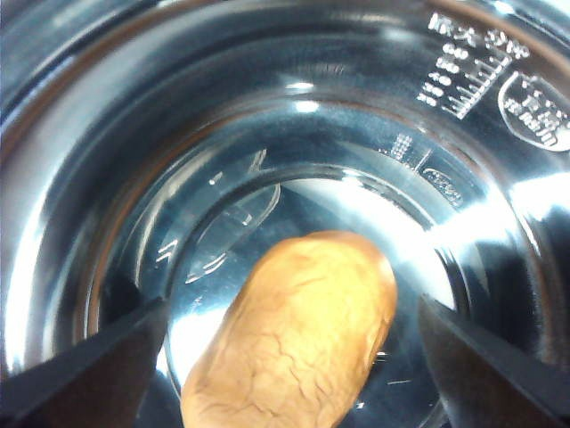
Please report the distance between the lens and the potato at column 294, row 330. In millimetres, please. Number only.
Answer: 113
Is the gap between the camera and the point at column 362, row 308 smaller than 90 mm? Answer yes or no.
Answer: No.
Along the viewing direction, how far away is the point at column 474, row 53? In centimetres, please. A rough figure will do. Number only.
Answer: 12
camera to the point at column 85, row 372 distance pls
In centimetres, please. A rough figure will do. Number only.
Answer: 8
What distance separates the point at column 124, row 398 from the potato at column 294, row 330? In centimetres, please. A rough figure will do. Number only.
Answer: 5
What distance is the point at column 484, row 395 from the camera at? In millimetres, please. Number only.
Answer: 91
